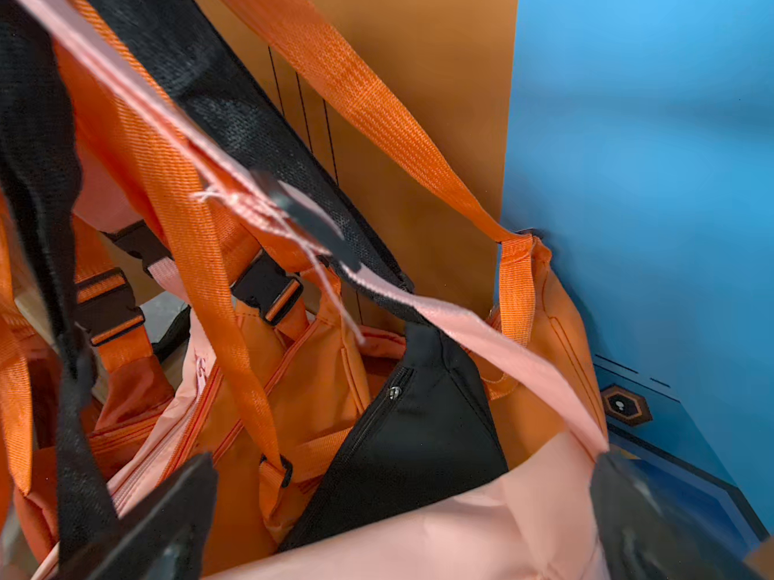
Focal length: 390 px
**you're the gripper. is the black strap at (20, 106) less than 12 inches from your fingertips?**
Yes

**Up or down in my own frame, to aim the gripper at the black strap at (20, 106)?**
Up

